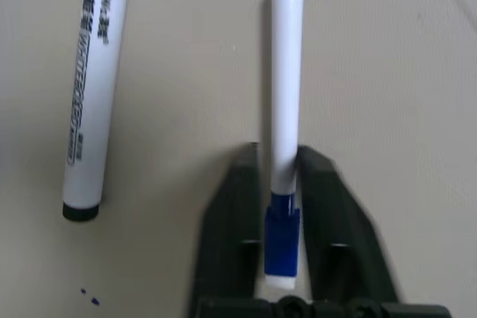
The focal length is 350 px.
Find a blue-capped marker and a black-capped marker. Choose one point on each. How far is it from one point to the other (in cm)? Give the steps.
Blue-capped marker: at (285, 127), depth: about 12.7 cm
Black-capped marker: at (95, 67), depth: about 12.5 cm
Gap in the image plane: about 7.2 cm
Depth gap = 12.7 - 12.5 = 0.2 cm
Total distance = sqrt(gap in the image plane^2 + depth gap^2) = sqrt(7.2^2 + 0.2^2) = 7.2 cm
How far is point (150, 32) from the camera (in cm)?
12.9
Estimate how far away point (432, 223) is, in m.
0.136
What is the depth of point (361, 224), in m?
0.088
